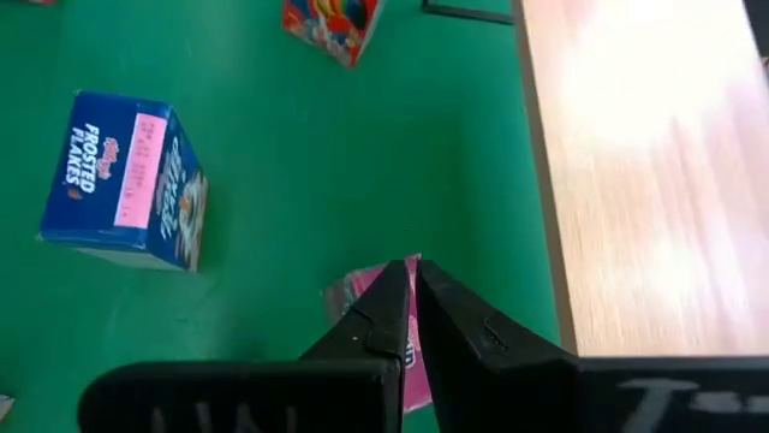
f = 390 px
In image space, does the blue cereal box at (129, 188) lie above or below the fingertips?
The blue cereal box at (129, 188) appears above the fingertips in the photo.

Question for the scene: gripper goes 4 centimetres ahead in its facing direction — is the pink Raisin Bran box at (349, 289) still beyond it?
yes

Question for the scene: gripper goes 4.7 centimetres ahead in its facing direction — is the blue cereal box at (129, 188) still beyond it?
yes

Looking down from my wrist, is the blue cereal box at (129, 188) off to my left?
yes

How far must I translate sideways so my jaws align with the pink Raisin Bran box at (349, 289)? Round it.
Something like 1 inch to the left.

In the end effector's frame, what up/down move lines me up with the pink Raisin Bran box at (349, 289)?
It's 5.3 centimetres down.

